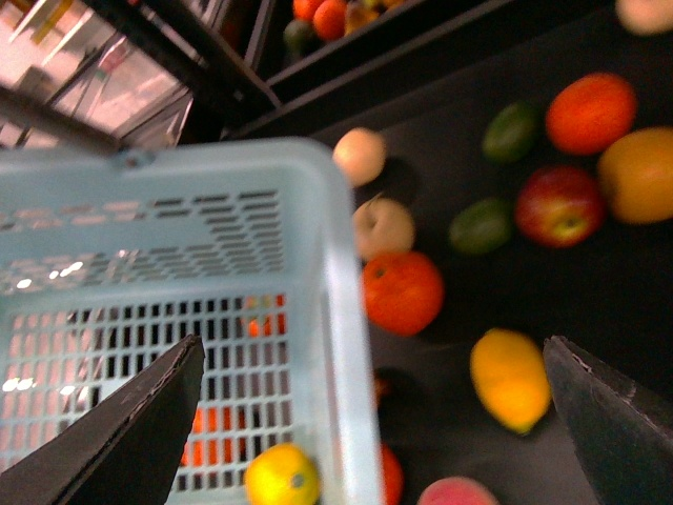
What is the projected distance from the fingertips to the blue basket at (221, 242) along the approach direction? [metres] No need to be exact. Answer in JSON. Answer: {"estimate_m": 0.22}
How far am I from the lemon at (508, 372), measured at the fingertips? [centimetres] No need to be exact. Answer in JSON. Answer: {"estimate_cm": 31}
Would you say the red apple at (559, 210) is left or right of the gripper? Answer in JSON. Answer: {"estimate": "right"}
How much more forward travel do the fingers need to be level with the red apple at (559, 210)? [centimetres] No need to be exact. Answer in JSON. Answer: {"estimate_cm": 29}
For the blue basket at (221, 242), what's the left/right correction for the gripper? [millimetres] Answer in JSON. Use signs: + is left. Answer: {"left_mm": 101}
